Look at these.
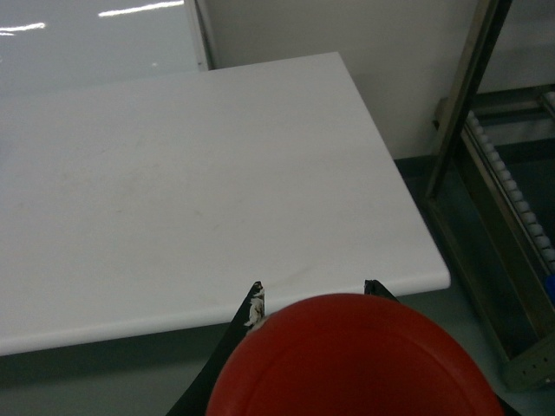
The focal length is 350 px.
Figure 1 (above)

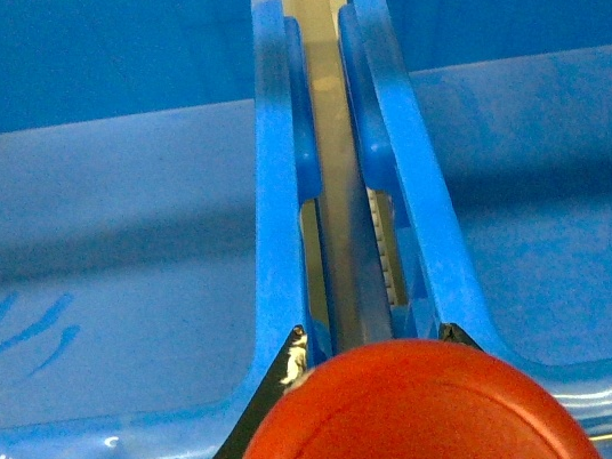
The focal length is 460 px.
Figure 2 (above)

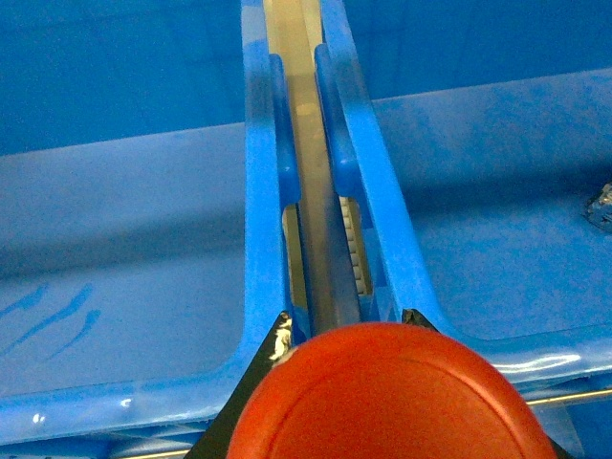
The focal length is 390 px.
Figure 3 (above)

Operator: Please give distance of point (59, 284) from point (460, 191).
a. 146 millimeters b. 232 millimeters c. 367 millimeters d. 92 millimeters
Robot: c
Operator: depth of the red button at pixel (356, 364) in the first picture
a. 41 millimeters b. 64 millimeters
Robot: b
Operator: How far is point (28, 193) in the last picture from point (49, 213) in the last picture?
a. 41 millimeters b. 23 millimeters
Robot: a
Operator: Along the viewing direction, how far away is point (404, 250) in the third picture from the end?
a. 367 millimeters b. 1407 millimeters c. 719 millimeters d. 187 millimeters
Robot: a
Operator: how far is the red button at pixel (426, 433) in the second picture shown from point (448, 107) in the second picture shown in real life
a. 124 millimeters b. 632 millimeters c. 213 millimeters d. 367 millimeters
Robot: d
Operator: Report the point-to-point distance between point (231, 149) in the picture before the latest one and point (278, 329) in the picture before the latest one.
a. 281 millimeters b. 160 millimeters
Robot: a
